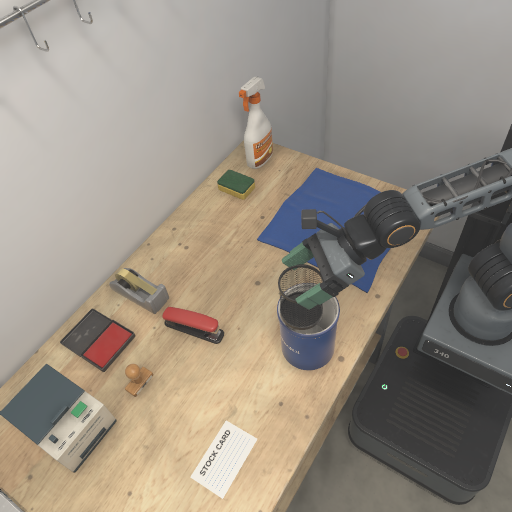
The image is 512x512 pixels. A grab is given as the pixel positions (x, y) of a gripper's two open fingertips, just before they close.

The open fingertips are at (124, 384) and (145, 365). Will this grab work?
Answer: Yes

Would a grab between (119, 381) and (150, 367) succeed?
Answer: Yes

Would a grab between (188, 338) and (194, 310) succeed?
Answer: Yes

